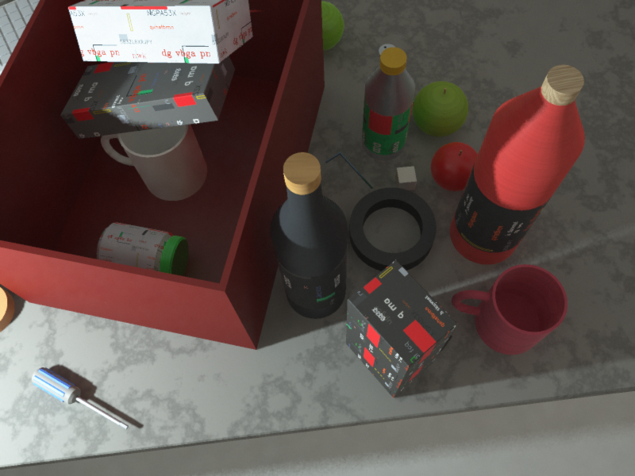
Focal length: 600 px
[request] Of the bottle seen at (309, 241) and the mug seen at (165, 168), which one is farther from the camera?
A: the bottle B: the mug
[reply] B: the mug
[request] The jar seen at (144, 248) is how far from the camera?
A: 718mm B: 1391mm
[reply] A: 718mm
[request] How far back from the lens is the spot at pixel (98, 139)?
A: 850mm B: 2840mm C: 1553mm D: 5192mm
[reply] A: 850mm
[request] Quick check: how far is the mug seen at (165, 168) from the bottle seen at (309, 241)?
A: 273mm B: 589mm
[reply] A: 273mm
